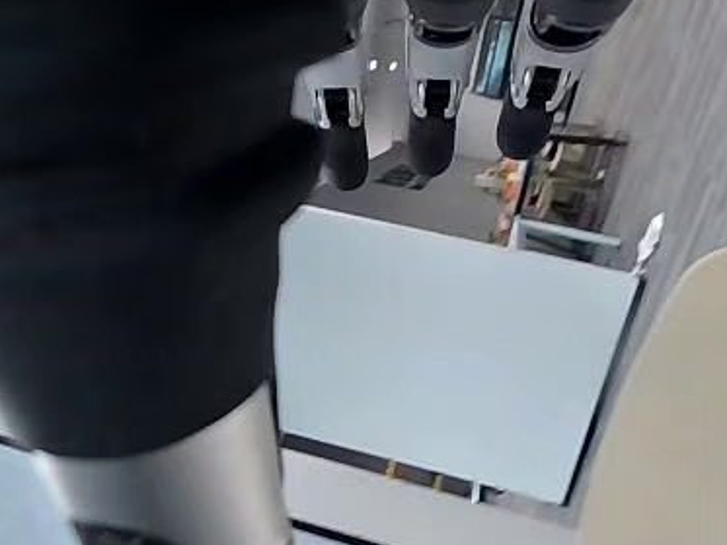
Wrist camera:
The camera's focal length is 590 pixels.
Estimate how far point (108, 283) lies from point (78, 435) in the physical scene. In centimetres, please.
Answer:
1.7 cm
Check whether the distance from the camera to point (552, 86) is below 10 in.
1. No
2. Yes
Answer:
2
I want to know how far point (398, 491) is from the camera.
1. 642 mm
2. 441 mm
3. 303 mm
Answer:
1
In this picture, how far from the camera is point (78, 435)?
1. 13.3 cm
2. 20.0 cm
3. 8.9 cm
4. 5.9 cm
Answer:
4
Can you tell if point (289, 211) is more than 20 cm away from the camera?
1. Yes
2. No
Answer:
2
